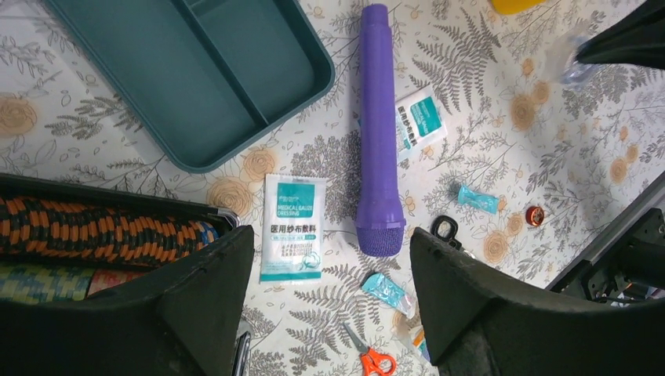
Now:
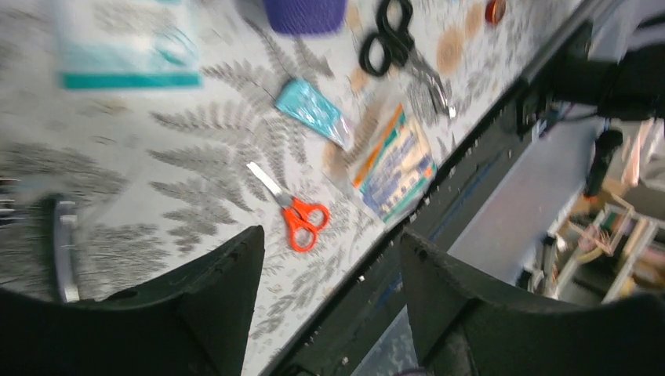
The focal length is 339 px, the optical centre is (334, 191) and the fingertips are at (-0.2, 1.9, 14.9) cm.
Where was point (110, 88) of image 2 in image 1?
[279, 280]
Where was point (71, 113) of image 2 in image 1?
[260, 292]
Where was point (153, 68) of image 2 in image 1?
[300, 270]
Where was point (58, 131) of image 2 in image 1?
[253, 299]
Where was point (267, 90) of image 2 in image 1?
[358, 279]
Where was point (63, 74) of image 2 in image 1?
[262, 274]
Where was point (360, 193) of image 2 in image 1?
[419, 351]
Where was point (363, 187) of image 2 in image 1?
[421, 347]
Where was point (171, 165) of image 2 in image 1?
[298, 320]
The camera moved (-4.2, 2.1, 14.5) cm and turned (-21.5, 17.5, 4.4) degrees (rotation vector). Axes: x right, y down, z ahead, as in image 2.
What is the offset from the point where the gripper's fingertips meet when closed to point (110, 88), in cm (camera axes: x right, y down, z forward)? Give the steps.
Same point in image 1: (279, 280)
Lens distortion: small
Without the rotation = (279, 280) rotated by (21.5, -17.5, -4.4) degrees = (169, 161)
Disparity in y = 161 − 88 = 73 px
Pixels from centre = 161 − 191 = -30 px
Depth = (focal length × move down − pixels from centre × move ahead) ÷ disparity = (339 × 2.1 − (-30) × 14.5) ÷ 73 = (711.9 − (-435)) ÷ 73 = 1146.9 ÷ 73 = 15.7 cm
Right of the camera ≈ -10.5 cm
Down from the camera ≈ -4.9 cm
Offset = (right, down, depth) − fingertips = (-10.5, -4.9, 15.7) − (-0.2, 1.9, 14.9) = (-10.3, -6.8, 0.8) cm
Between the fingers? no
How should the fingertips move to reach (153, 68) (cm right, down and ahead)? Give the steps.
Same point in image 1: (300, 270)
Lens distortion: small
Without the rotation = (300, 270) rotated by (21.5, -17.5, -4.4) degrees = (191, 148)
Disparity in y = 148 − 68 = 80 px
Pixels from centre = 148 − 191 = -43 px
Depth = (focal length × move down − pixels from centre × move ahead) ÷ disparity = (339 × 2.1 − (-43) × 14.5) ÷ 80 = (711.9 − (-623.5)) ÷ 80 = 1335.4 ÷ 80 = 16.7 cm
Right of the camera ≈ -9.0 cm
Down from the camera ≈ -6.2 cm
Offset = (right, down, depth) − fingertips = (-9.0, -6.2, 16.7) − (-0.2, 1.9, 14.9) = (-8.8, -8.1, 1.8) cm
Between the fingers? no
